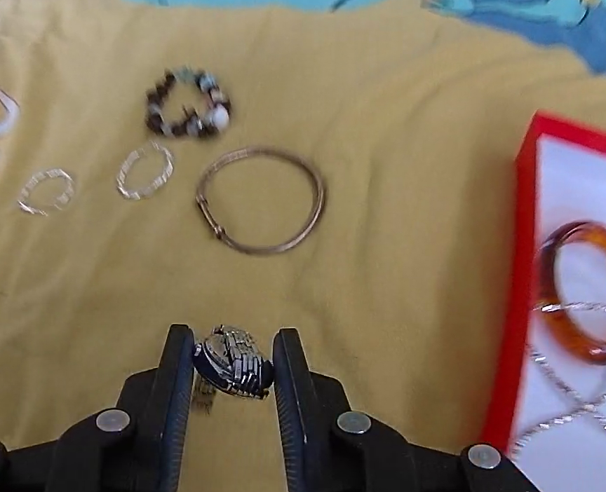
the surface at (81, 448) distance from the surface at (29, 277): 19.0 cm
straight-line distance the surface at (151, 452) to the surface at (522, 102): 28.7 cm
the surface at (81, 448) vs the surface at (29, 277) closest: the surface at (81, 448)
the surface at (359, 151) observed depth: 24.3 cm
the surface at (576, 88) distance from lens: 25.7 cm
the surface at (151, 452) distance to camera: 6.7 cm
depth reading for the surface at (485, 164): 23.1 cm
